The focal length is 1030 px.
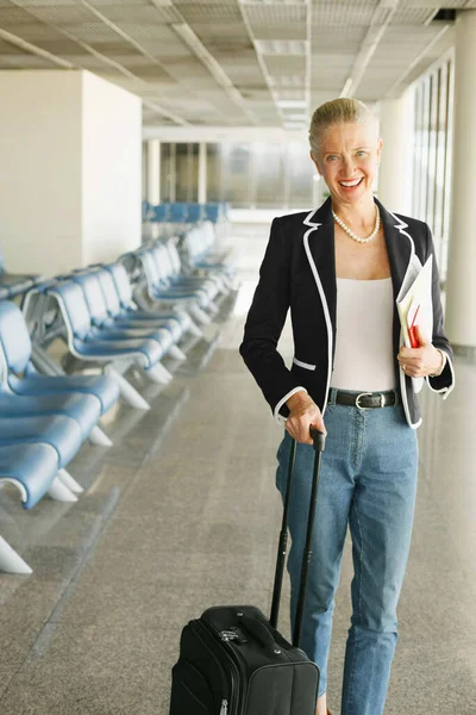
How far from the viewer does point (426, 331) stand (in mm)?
2168

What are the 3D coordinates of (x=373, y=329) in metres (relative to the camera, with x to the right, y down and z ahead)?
(0.29, -0.06, 2.21)

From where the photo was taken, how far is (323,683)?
7.91 feet

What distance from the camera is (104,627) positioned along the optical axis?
3.27 metres

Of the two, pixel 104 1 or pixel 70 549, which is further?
pixel 104 1

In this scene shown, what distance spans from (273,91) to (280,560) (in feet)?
42.3

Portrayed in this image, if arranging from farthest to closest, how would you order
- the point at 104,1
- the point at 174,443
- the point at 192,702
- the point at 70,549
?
the point at 104,1 > the point at 174,443 > the point at 70,549 > the point at 192,702

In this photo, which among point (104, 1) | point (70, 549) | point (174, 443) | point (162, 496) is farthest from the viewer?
point (104, 1)

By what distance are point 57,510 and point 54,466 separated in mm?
813

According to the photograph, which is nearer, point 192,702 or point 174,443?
point 192,702

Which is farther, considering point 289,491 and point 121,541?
point 121,541

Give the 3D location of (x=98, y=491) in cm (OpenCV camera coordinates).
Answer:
(-64, 62, 473)

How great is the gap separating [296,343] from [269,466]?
307 centimetres

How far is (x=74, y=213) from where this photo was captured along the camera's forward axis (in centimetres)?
1105

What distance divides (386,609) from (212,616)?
43 cm

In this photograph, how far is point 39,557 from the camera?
3.88 meters

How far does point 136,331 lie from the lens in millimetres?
6906

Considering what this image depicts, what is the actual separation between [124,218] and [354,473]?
11427 millimetres

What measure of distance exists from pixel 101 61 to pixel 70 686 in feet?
28.6

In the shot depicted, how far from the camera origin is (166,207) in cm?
2620

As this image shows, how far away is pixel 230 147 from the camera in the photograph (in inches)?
1273

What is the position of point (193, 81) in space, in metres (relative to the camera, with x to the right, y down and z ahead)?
(-0.57, -3.50, 13.05)

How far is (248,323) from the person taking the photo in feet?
7.63
